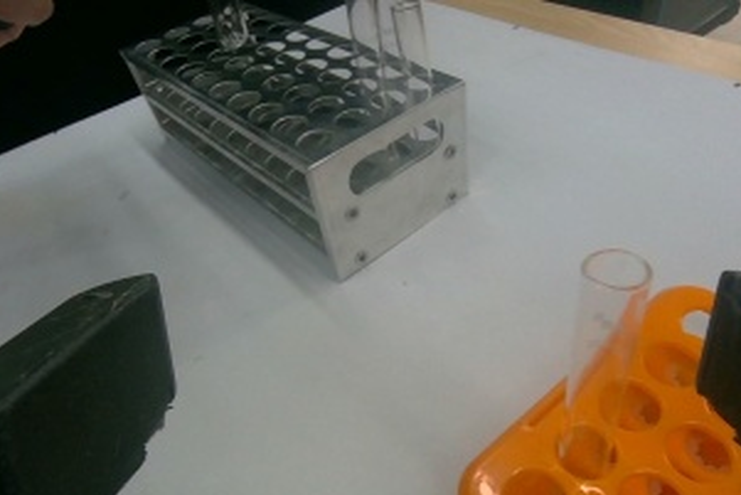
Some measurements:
- If the left and right halves of the photo were swapped, would the test tube at (616, 269) end up in the right half?
- no
- From the middle of the image, which direction, right or left, should a sideways sweep go so that it meets the test tube at (616, 269) on its way to the border?
- right
